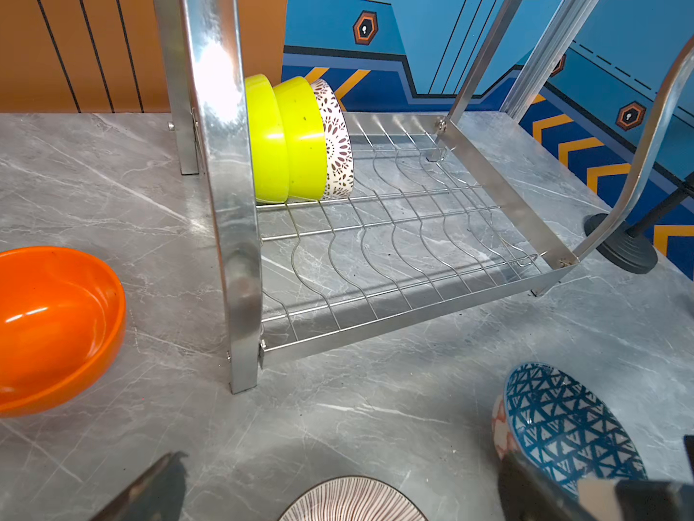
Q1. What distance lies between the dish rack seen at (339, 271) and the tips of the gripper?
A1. 10.8 inches

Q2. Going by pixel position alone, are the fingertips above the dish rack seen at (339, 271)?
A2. no

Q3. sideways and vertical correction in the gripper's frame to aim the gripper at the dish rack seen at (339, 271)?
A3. 0.2 inches left and 2.5 inches down

